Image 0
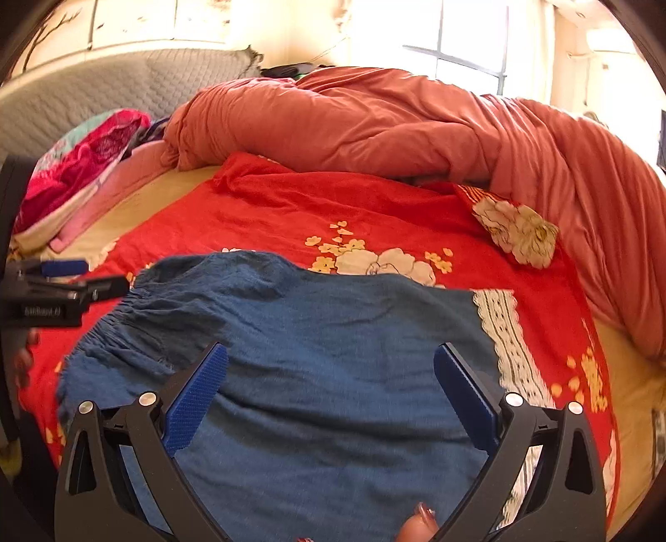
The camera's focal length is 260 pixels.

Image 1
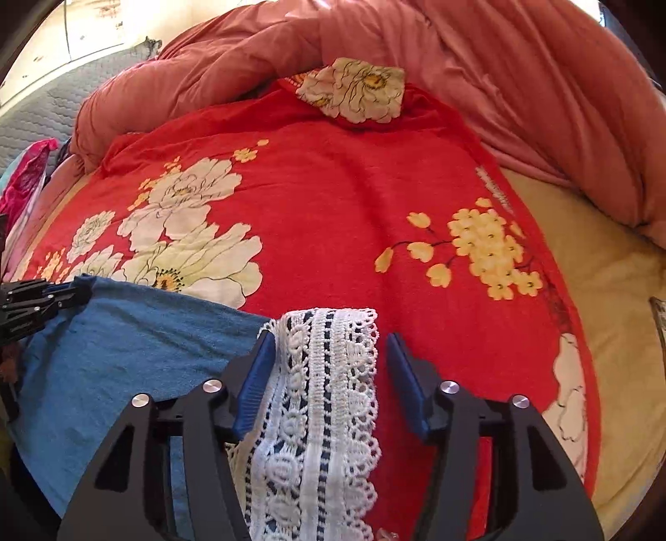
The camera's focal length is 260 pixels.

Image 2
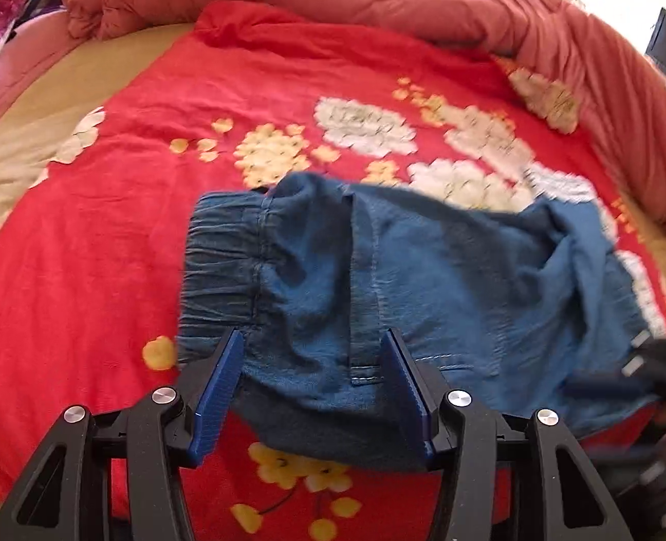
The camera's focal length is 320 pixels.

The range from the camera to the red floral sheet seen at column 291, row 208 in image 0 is 45.6cm.
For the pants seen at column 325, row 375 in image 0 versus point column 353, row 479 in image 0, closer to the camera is point column 353, row 479 in image 0.
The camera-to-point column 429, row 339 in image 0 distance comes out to 24.3cm.
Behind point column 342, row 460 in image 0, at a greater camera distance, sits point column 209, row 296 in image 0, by 7.7cm.
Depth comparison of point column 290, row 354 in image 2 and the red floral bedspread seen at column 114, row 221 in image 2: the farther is the red floral bedspread seen at column 114, row 221 in image 2.
